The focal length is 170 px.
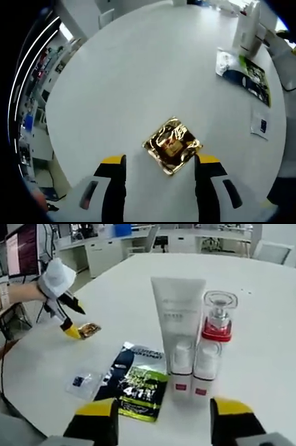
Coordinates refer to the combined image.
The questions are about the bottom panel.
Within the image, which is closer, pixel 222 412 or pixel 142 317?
pixel 222 412

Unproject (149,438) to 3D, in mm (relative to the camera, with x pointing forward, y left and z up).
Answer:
(213, 2, -152)

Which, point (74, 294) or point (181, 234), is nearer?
point (74, 294)

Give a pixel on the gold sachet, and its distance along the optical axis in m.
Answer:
(89, 328), 0.444 m

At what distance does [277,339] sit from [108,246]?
112.07 inches

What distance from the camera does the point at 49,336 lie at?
0.454 metres

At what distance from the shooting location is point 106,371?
1.074 feet

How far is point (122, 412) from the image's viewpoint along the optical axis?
0.824 feet

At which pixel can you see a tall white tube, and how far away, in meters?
(177, 334), 0.204 meters

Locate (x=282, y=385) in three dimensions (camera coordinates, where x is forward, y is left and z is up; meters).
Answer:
(0.227, -0.244, -0.100)

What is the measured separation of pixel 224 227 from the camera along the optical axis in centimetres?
347.9

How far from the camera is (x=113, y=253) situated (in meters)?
2.586

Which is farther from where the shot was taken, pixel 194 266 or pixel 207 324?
pixel 194 266

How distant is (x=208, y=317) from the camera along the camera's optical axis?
185 millimetres

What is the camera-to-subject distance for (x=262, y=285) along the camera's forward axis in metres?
0.549

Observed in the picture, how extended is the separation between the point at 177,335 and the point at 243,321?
0.283 metres

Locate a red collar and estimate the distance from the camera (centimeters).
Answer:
[217,331], 18.2 centimeters

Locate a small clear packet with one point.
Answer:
(81, 381)

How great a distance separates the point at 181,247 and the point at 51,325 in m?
2.194

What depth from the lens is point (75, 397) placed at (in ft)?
0.928

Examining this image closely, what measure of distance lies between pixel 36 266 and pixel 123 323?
0.401m
